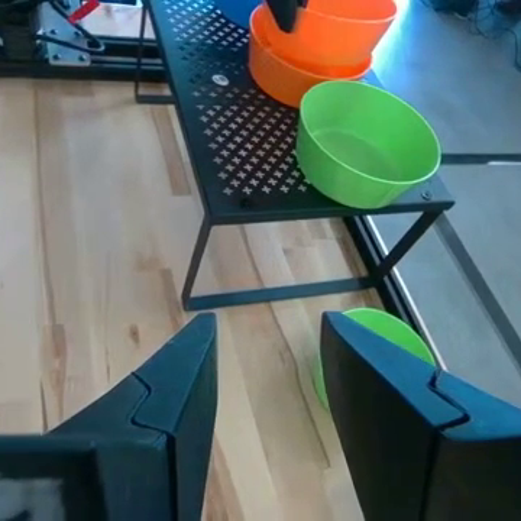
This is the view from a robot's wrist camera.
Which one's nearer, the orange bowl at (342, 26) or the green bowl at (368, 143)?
the orange bowl
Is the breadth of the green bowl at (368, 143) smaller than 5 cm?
no
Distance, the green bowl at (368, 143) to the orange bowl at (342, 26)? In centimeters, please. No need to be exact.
about 11 cm
